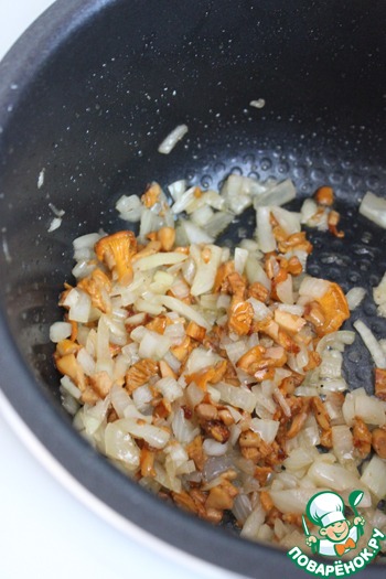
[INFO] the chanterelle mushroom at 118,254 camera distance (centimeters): 47.7
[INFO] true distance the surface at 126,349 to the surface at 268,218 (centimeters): 10.2
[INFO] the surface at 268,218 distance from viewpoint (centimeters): 51.9
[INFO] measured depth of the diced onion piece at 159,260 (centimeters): 48.4
